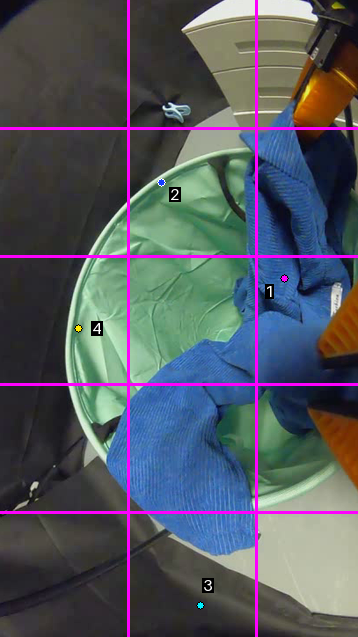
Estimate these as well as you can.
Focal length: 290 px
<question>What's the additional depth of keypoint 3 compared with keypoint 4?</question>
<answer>94 mm</answer>
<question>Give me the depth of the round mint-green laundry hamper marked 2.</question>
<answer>361 mm</answer>
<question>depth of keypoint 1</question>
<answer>196 mm</answer>
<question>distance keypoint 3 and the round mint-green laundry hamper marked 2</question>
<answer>930 mm</answer>
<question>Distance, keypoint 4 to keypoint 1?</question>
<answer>281 mm</answer>
